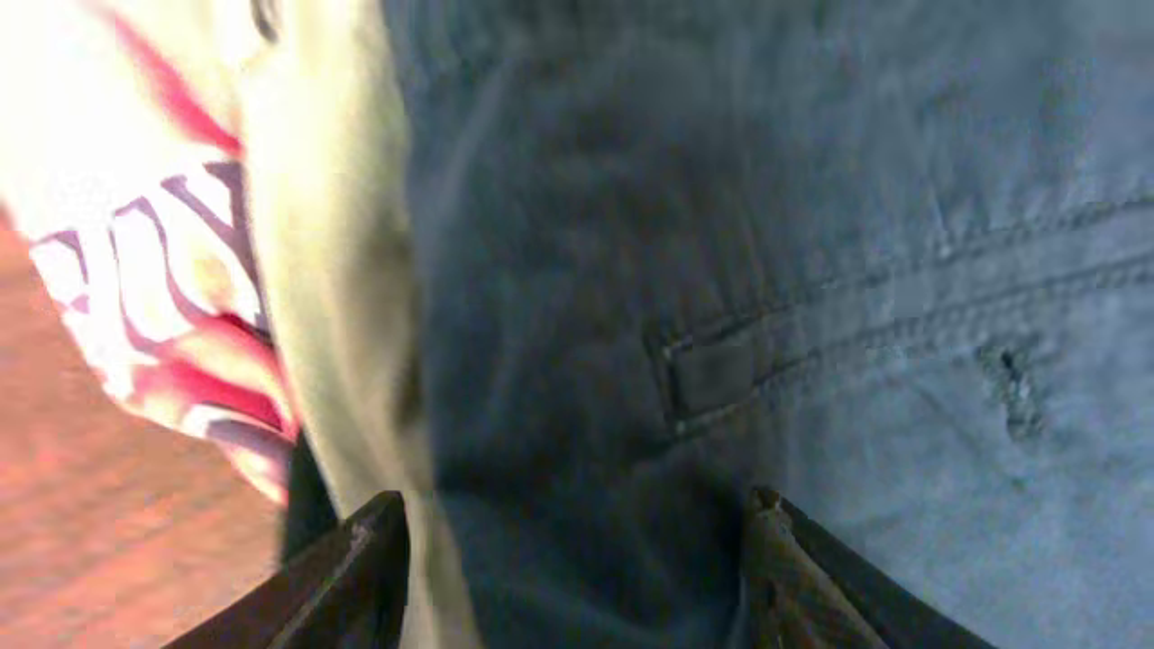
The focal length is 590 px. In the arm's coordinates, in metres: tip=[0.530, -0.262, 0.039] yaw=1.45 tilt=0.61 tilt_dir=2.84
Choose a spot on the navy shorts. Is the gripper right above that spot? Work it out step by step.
Navy shorts: pixel (776, 271)
Going straight down, the gripper lands at: (563, 525)
Offset right in the picture ≈ 0.040 m
Offset up in the picture ≈ 0.047 m
Picture right, in the arm's axes = (cos(yaw), sin(yaw)) = (cos(1.45), sin(1.45)) = (0.121, 0.993)
Picture up, in the arm's axes = (-sin(yaw), cos(yaw)) = (-0.993, 0.121)
Move = offset right · picture right + offset up · picture up = 0.040 · (0.121, 0.993) + 0.047 · (-0.993, 0.121) = (-0.042, 0.045) m
New position = tip + move = (0.530, -0.262) + (-0.042, 0.045) = (0.488, -0.217) m
Distance to move = √((-0.042)² + 0.045²) = 0.062 m
Lined up (within 0.02 m)? 0.062 ≥ 0.02, so no
